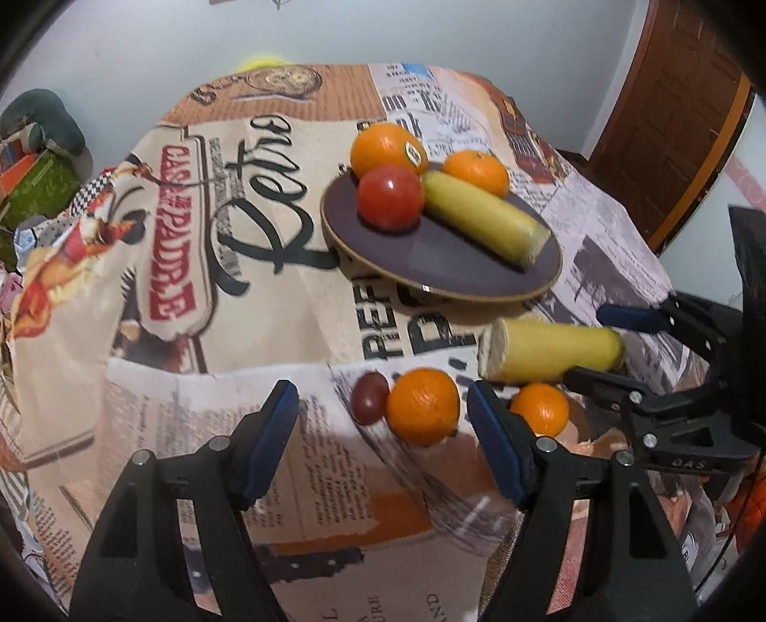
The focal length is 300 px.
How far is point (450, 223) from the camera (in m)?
0.218
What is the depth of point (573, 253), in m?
0.238
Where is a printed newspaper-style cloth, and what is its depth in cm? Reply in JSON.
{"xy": [192, 287], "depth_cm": 17.6}
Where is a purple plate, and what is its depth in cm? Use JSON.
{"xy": [431, 259], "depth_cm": 20.0}
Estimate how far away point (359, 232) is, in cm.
19.7
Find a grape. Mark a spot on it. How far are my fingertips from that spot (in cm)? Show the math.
Where the fingertips would meet: at (383, 385), depth ≈ 13.1 cm
Grape: at (370, 398), depth ≈ 13.9 cm
Ahead = object depth - fingertip depth = 13.9 - 13.1 = 0.8 cm
Right of the fingertips ≈ -0.7 cm
Down from the fingertips ≈ 0.9 cm
Distance = √(ahead² + right² + down²) = √(0.8² + (-0.7)² + 0.9²) = 1.4 cm
